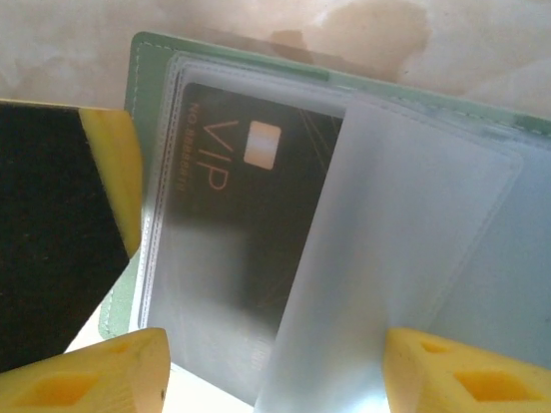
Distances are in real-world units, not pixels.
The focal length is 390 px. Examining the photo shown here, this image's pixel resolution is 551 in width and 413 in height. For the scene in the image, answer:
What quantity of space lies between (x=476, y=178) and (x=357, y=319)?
0.143 ft

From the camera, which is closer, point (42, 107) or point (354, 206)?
point (42, 107)

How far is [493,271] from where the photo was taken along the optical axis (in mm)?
91

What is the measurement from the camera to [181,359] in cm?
12.4

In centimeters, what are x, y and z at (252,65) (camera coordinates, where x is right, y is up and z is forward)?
(-0.6, 3.6, 10.0)

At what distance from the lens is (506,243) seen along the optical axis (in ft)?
0.294

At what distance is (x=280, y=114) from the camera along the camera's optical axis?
97 mm

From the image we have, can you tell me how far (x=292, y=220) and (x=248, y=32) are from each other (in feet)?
0.176

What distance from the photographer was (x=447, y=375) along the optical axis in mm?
69

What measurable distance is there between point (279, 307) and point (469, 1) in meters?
0.087

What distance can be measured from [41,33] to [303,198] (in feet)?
0.383

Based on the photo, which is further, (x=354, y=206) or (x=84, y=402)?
(x=354, y=206)

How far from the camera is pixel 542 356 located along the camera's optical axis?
0.301 ft

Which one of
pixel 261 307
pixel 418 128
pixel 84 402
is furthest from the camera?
pixel 261 307

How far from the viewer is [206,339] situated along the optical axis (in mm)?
119

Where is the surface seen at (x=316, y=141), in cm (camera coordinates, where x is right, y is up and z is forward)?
(1.0, 1.6, 9.4)

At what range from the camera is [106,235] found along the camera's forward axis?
82 millimetres

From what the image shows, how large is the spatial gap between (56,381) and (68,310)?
0.013 metres

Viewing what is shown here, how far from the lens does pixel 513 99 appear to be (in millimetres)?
85

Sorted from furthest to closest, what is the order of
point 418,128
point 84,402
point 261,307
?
point 261,307, point 418,128, point 84,402

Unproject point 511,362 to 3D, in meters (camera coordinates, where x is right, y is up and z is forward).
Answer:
(0.044, -0.029, 0.073)

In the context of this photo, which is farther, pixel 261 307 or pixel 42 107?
pixel 261 307

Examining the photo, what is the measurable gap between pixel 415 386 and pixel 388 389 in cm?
1.8
